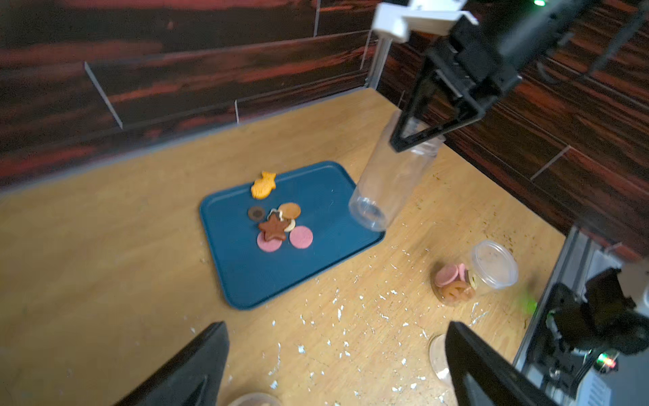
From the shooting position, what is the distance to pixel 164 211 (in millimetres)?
398

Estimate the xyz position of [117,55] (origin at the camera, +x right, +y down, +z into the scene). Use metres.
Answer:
(-0.348, -0.227, 0.366)

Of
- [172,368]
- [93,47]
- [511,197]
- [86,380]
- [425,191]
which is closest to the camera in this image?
[172,368]

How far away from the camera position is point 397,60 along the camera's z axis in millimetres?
738

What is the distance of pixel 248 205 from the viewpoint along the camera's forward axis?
43.6 centimetres

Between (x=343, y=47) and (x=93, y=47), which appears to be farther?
(x=343, y=47)

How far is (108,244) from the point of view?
0.350m

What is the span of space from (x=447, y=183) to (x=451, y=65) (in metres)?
0.481

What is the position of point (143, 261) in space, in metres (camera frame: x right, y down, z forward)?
(-0.289, 0.080, 0.346)

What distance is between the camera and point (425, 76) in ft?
0.605

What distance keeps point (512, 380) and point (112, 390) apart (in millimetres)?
397

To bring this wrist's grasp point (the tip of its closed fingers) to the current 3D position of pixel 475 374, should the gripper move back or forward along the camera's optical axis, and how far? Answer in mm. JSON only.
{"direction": "back", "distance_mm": 19}

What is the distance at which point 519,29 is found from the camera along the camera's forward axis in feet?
0.533

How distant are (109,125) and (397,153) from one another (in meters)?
0.525

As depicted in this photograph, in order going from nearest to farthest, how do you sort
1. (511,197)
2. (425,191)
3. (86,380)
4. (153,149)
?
(86,380)
(153,149)
(425,191)
(511,197)

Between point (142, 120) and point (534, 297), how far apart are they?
33.32 inches

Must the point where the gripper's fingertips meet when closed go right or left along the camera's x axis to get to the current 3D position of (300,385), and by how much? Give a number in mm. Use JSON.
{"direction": "left", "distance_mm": 43}

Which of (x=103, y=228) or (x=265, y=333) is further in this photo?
(x=103, y=228)

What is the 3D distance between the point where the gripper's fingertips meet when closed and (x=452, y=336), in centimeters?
4.7

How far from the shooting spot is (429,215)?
0.519 metres

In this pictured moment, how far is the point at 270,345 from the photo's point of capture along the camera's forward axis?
0.318 meters

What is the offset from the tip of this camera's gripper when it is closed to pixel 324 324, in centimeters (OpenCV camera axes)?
(-1.3, 12.0, 25.3)

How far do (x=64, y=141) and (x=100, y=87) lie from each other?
0.379 feet

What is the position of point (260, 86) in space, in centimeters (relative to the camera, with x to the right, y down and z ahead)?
(-18.1, -27.8, 56.7)

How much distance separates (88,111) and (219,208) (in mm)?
264

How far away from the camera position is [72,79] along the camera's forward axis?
0.352 metres

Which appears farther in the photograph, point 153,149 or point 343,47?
point 343,47
